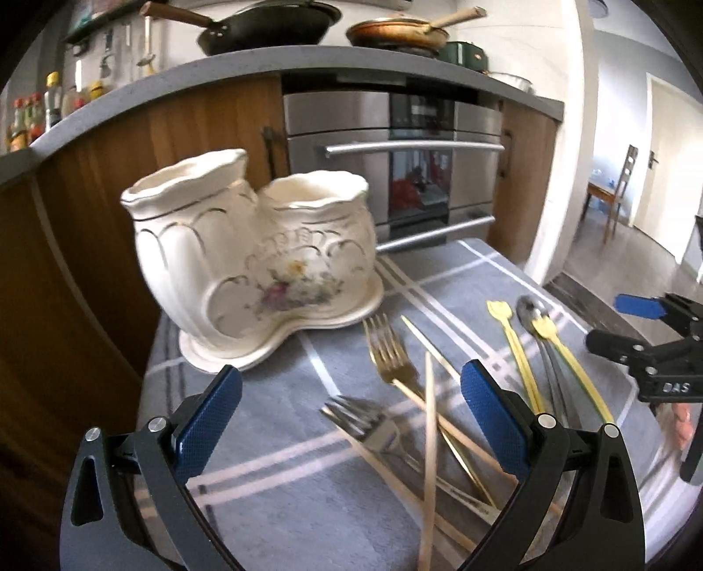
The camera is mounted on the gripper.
> How far is it from the spot at pixel (208, 255) over to the spot at pixel (297, 210)?
A. 8.7 centimeters B. 12.8 centimeters C. 18.8 centimeters D. 5.9 centimeters
D
> Estimate depth: the spot at pixel (240, 297).
A. 15.4 centimeters B. 22.8 centimeters
A
> Tell me the depth offset from the spot at pixel (484, 406) to the spot at pixel (387, 148).
A. 143.7 centimeters B. 71.6 centimeters C. 35.7 centimeters D. 17.8 centimeters
C
> Work out whether the spot at pixel (557, 334) or the spot at pixel (208, 255) is the more distant one.
A. the spot at pixel (557, 334) B. the spot at pixel (208, 255)
A
